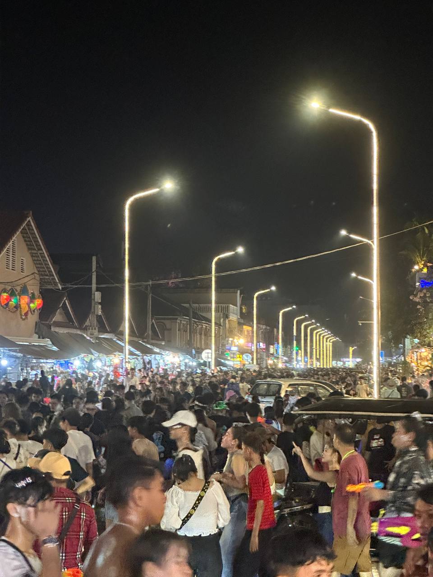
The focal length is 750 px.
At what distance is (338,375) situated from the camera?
164ft

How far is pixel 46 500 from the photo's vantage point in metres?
4.27

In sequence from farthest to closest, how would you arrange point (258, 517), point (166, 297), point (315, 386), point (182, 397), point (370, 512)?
point (166, 297), point (315, 386), point (182, 397), point (370, 512), point (258, 517)

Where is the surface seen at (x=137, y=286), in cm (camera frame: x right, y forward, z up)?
(-682, 6519, 22)

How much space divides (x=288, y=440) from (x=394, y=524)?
4124 millimetres

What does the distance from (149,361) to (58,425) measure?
1448 inches

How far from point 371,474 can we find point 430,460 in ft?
9.93

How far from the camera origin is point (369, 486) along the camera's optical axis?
6434 millimetres

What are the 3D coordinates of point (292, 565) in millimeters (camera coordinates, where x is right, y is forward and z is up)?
(354, 3500, -1292)

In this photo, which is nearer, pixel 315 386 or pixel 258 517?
pixel 258 517

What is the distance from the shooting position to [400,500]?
6035 mm

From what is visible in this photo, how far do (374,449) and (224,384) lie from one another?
18.9m

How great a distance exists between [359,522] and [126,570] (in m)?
3.63

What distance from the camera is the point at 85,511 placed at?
519 centimetres

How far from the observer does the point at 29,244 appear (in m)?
35.1

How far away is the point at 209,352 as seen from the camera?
45906 mm

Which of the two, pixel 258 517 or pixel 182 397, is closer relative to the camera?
pixel 258 517

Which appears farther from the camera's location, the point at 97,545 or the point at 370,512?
the point at 370,512

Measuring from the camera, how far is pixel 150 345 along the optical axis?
48.9m

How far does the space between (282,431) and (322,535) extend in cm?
795

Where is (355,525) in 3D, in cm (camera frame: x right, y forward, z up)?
(123, 665, -210)

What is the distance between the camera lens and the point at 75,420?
9.71m

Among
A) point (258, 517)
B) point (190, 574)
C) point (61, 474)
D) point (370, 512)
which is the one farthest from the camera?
point (370, 512)
